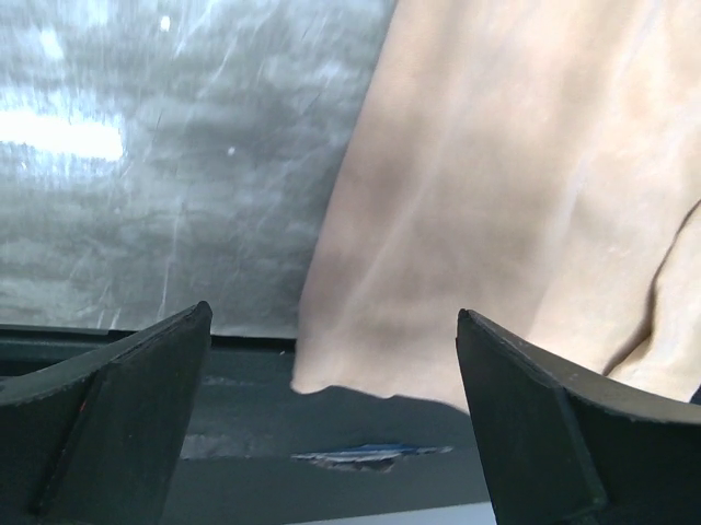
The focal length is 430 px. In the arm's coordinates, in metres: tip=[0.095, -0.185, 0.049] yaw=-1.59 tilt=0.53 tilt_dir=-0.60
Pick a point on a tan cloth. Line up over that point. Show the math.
Tan cloth: pixel (519, 183)
Going straight down, the gripper lands at: (307, 268)
Error right in the picture ~ 0.098 m
Error up in the picture ~ 0.031 m
Picture right, in the arm's axes = (cos(yaw), sin(yaw)) = (cos(-1.59), sin(-1.59)) = (-0.019, -1.000)
Picture up, in the arm's axes = (-sin(yaw), cos(yaw)) = (1.000, -0.019)
Move = error right * picture right + error up * picture up = 0.098 * (-0.019, -1.000) + 0.031 * (1.000, -0.019) = (0.029, -0.099) m
Target = tip + move = (0.095, -0.185) + (0.029, -0.099) = (0.124, -0.284) m
Distance to move = sqrt(0.029**2 + (-0.099)**2) = 0.103 m
Lined up before moving (within 0.02 m)? 0.103 >= 0.02, so no
